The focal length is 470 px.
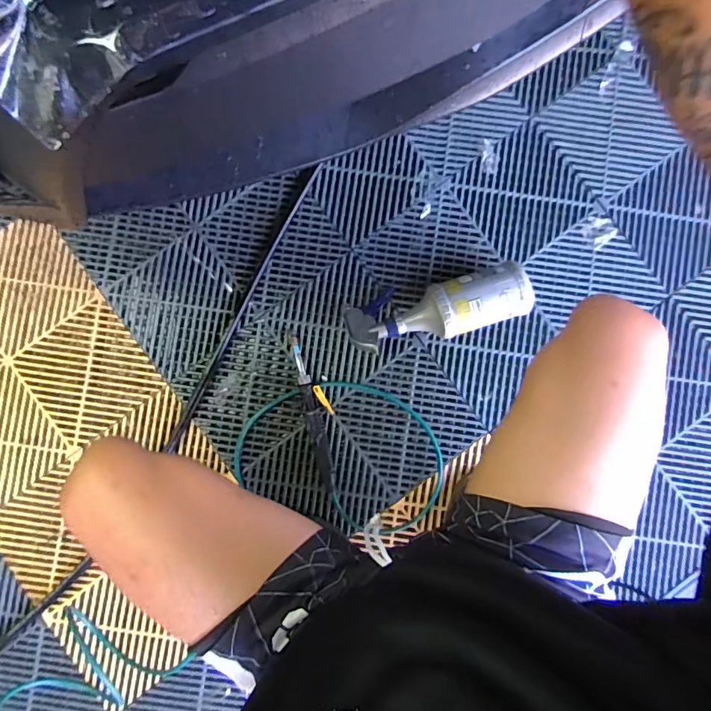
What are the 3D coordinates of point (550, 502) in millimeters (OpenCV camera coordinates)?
(204, 154, 492)

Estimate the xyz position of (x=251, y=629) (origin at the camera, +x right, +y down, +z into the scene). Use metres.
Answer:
(-0.101, 0.267, 0.457)

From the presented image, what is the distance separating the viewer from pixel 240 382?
2.637 ft

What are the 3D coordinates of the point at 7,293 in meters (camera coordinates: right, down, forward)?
(-0.606, -0.107, 0.816)

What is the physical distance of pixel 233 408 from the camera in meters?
0.806

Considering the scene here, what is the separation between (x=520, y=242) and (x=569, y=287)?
0.116 meters

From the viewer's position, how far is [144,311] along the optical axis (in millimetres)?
812

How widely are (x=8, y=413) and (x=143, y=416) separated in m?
0.226

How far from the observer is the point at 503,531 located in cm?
49.4

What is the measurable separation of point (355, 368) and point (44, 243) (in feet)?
1.900

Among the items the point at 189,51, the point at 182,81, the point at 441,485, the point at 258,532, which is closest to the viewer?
the point at 189,51

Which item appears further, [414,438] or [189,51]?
[414,438]

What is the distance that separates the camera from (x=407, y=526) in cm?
78.6

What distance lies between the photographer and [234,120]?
488 millimetres

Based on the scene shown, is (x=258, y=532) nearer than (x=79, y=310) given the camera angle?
Yes

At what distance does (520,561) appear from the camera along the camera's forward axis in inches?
18.98

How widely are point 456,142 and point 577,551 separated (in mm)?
675

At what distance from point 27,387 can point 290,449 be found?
46.1 centimetres

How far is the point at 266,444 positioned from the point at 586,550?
1.674 feet

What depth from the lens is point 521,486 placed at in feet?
1.664

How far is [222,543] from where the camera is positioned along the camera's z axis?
0.473m

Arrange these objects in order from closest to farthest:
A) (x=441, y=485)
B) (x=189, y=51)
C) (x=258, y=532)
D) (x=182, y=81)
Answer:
(x=189, y=51) < (x=182, y=81) < (x=258, y=532) < (x=441, y=485)

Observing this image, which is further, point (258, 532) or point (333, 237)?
point (333, 237)
